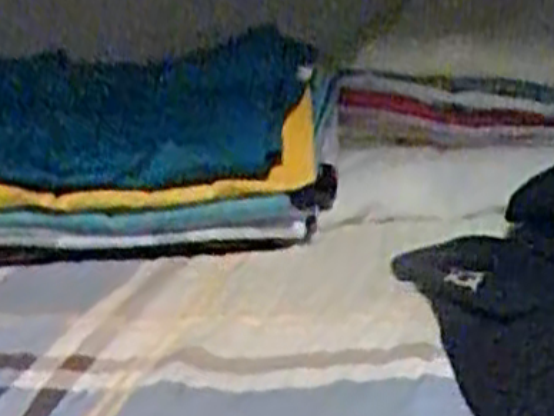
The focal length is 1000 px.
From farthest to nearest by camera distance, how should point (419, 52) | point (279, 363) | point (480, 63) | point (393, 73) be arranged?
point (393, 73), point (419, 52), point (480, 63), point (279, 363)

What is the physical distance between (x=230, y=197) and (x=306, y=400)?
0.884 feet

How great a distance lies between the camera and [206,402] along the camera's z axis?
622 mm

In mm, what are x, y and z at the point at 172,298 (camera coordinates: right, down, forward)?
(-80, 69, 776)

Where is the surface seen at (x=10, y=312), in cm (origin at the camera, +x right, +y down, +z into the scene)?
(-21.9, 8.7, 85.1)

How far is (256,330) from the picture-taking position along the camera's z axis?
2.343 feet

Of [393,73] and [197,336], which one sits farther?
[393,73]

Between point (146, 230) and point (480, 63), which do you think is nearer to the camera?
point (480, 63)

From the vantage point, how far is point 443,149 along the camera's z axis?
1.02 metres

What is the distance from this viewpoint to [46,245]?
88.8 cm

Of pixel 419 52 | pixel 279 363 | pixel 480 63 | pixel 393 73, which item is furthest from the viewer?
pixel 393 73

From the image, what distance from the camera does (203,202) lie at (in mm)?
855

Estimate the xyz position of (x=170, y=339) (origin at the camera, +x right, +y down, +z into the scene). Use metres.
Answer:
(-0.077, 0.096, 0.736)

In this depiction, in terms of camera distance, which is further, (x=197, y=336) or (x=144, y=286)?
(x=144, y=286)

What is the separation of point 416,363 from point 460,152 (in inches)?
16.15

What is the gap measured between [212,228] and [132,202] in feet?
0.24

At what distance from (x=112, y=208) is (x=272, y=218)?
142 mm

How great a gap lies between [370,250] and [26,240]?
12.04 inches

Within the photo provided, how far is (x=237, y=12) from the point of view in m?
0.84

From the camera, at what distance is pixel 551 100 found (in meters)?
0.82

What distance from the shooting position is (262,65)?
83.8 cm

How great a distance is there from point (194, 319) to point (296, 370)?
0.391ft

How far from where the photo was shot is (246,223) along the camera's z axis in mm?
851
